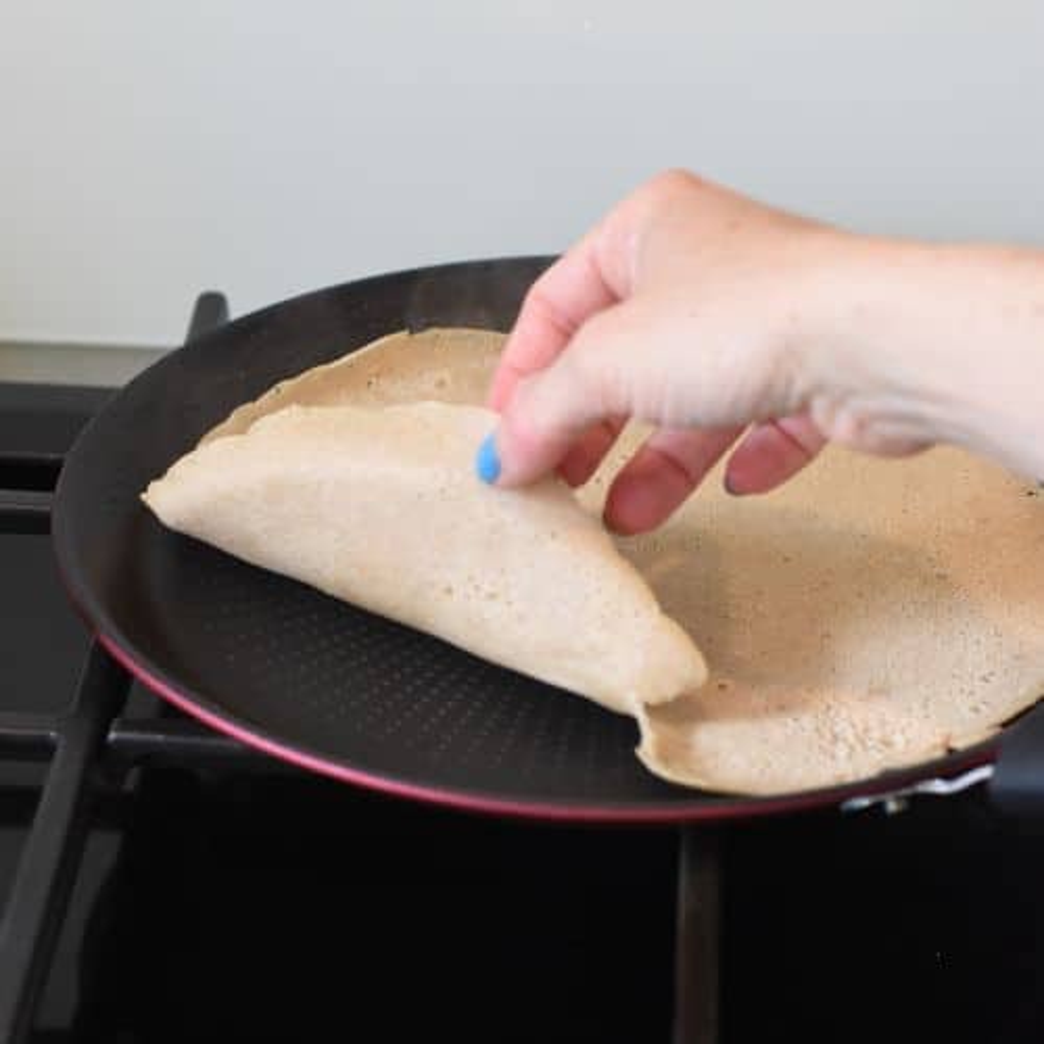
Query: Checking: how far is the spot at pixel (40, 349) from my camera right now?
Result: 865 mm
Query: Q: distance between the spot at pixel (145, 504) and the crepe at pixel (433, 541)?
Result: 110 mm
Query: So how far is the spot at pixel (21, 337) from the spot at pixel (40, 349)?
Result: 12 mm
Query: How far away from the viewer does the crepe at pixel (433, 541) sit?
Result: 641 mm
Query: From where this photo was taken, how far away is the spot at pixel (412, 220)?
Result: 810 mm
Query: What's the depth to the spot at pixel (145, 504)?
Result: 694 mm
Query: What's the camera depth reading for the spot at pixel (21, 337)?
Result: 855 mm
